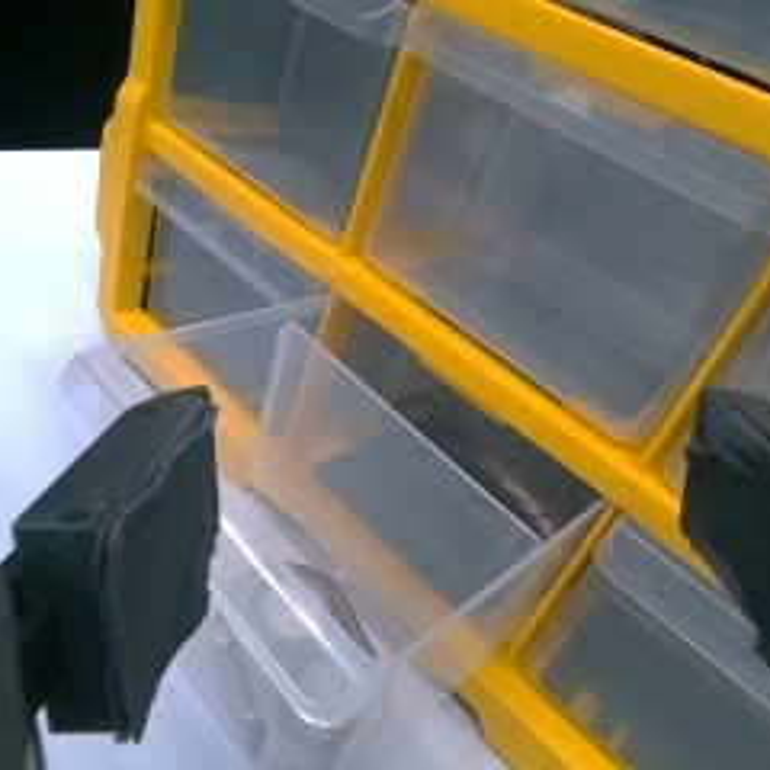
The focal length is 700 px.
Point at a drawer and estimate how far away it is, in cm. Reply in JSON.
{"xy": [582, 226], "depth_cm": 18.9}
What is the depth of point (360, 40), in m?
0.221
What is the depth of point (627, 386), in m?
0.192
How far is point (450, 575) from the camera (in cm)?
21.9
